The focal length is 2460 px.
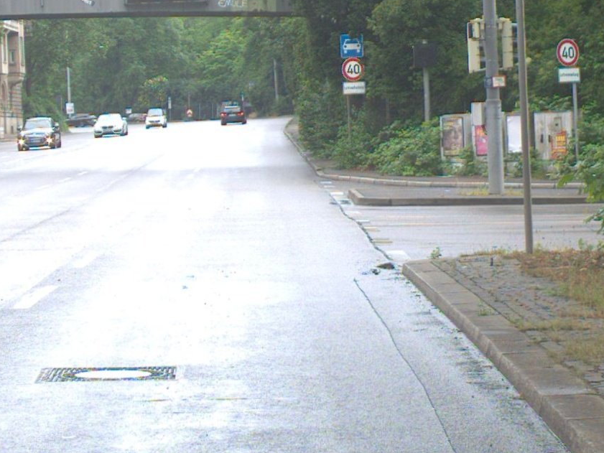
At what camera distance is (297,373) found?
47.7ft

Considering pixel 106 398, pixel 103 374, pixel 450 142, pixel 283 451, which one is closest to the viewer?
pixel 283 451

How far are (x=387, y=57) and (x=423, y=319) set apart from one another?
150 feet

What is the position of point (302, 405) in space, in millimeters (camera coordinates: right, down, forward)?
(0, 939, 13041)

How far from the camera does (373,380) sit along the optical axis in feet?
46.8

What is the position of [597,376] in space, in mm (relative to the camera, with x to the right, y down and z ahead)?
(1549, 783, 13001)

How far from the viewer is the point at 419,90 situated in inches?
2477

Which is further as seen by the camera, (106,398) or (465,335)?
(465,335)

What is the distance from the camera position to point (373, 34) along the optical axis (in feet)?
209

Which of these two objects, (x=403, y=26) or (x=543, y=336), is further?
(x=403, y=26)

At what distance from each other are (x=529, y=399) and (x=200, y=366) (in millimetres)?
2647

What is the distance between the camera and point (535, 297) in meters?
18.7

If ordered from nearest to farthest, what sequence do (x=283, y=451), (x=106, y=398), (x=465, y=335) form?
(x=283, y=451), (x=106, y=398), (x=465, y=335)

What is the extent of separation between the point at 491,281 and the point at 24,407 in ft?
26.3

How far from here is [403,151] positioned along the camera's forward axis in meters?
61.6

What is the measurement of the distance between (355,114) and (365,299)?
49.9 meters

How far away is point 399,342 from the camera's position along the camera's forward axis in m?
16.5

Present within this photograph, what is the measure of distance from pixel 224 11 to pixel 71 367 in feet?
203

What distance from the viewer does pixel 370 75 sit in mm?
63725

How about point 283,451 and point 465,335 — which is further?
point 465,335

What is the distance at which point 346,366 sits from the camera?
49.4 feet

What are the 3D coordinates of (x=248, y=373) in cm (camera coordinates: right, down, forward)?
(-32, 87, 1468)

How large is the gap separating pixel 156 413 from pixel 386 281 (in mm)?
10157
